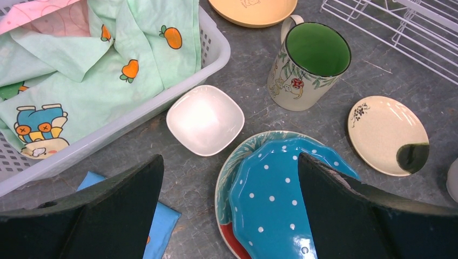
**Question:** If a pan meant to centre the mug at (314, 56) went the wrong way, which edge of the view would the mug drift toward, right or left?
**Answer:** right

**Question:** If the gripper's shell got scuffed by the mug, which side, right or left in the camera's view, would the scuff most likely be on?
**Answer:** right

